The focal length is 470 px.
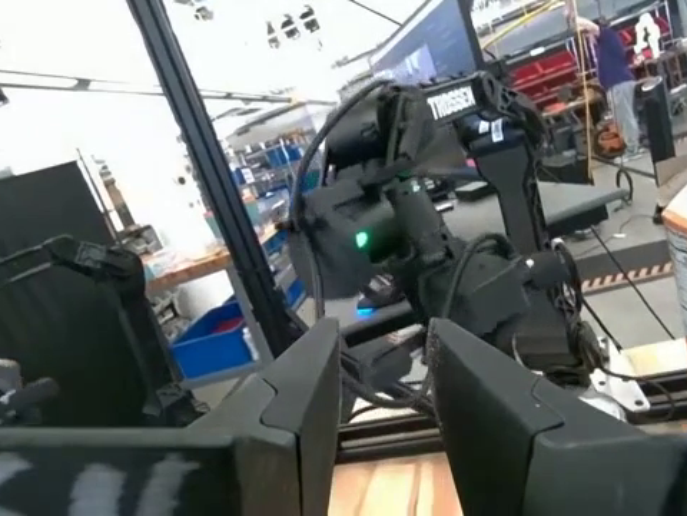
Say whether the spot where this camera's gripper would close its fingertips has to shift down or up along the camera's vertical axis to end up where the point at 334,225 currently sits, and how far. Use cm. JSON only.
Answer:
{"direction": "up", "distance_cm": 4.1}

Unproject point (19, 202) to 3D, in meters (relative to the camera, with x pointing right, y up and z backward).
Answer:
(-1.707, 0.290, -2.382)

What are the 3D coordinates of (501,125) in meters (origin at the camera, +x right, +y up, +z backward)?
(0.180, 0.151, -0.526)

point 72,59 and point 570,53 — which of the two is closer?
point 72,59

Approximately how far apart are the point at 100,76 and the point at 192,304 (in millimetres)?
1994

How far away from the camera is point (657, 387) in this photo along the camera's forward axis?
609 mm

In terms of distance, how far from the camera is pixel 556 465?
0.059 meters

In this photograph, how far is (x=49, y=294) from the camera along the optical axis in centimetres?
251.1

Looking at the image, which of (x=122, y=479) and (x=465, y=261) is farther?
(x=465, y=261)

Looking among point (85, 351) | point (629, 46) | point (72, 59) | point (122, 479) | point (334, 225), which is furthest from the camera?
point (629, 46)

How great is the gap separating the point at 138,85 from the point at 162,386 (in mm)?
3905

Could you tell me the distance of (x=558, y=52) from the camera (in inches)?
187.47

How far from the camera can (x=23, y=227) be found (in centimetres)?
238.4

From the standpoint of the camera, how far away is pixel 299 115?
5123mm

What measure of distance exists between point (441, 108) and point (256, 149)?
5.019m

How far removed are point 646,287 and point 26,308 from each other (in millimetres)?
3513

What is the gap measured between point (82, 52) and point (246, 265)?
3863mm

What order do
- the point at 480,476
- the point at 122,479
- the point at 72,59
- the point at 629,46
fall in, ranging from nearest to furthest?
the point at 122,479
the point at 480,476
the point at 72,59
the point at 629,46

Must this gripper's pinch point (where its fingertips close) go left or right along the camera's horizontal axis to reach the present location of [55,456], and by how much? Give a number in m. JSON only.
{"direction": "left", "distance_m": 0.031}

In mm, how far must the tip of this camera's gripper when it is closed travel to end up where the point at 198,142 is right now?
572

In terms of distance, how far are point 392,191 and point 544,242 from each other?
30.3cm

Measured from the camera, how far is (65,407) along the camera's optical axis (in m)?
2.577

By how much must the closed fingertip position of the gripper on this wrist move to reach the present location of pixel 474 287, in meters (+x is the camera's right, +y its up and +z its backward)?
(0.080, -0.001, -0.206)

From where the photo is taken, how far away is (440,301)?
345mm

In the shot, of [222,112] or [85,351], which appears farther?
[222,112]

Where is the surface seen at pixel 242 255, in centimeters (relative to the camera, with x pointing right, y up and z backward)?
(-14.2, 0.3, -64.6)

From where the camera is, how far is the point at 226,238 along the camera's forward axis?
25.56 inches
